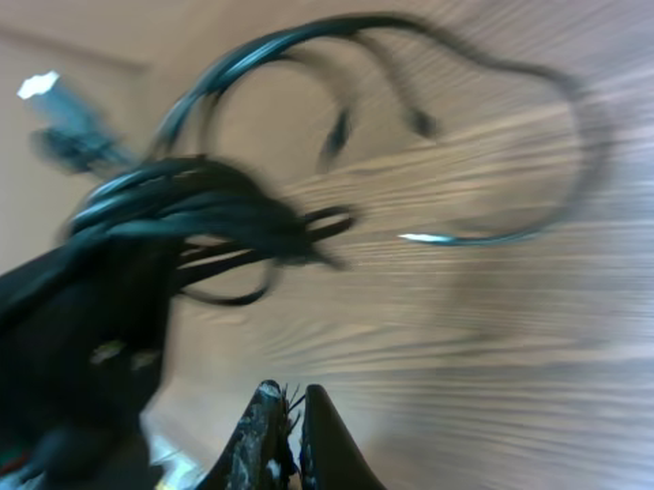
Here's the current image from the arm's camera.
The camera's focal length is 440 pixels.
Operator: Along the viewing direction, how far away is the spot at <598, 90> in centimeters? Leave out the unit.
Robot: 29.2
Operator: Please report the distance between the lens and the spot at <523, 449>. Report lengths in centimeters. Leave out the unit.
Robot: 32.5
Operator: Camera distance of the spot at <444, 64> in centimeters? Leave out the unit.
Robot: 37.9
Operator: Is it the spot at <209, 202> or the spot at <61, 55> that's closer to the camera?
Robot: spot at <209, 202>
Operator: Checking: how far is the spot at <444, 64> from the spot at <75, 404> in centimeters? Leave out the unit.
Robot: 36.6
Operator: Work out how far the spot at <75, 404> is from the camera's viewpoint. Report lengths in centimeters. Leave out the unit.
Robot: 13.3
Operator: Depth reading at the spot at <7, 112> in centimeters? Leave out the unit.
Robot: 83.4
